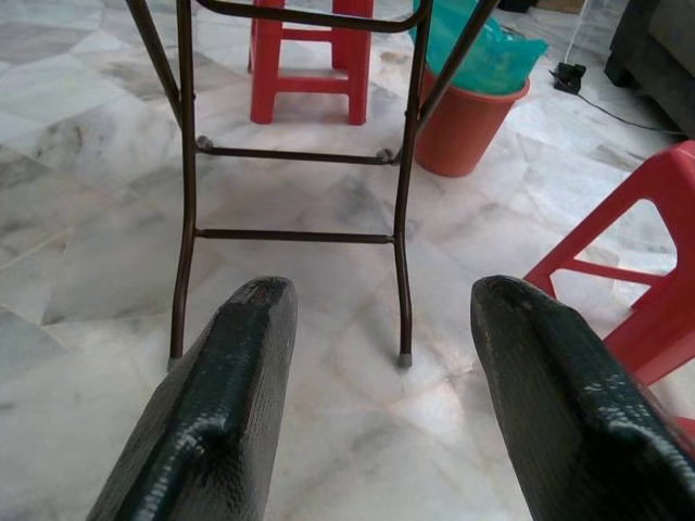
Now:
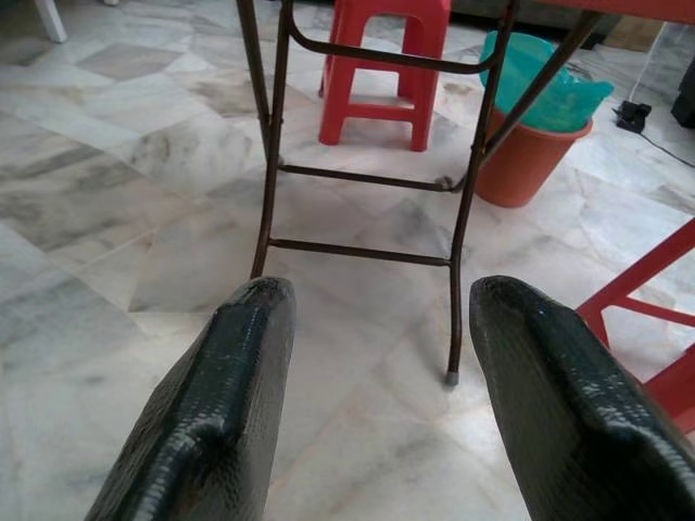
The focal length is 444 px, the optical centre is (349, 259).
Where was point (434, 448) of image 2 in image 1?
[392, 435]
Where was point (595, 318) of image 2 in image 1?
[545, 283]
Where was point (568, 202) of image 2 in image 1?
[511, 167]
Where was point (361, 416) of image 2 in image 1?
[312, 410]
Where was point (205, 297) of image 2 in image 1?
[131, 301]
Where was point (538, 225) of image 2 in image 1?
[483, 193]
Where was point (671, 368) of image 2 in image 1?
[623, 326]
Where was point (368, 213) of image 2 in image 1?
[307, 193]
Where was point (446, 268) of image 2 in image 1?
[391, 245]
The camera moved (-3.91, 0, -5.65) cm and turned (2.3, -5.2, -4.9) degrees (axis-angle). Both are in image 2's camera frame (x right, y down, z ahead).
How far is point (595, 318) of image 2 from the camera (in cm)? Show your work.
Same point in image 1: (545, 283)
Lens distortion: small
Without the rotation = (545, 283) rotated by (-2.3, 5.2, 4.9) degrees = (592, 322)
Shift in y = 322 - 318 = 4 px, too small to triangulate
Depth by eye ≈ 85.1 cm
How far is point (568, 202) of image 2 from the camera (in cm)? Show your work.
Same point in image 1: (511, 167)
Lens distortion: small
Without the rotation = (511, 167) rotated by (-2.3, 5.2, 4.9) degrees = (564, 199)
Shift in x = 564 - 568 = -4 px, too small to triangulate
Depth by eye ≈ 123.9 cm
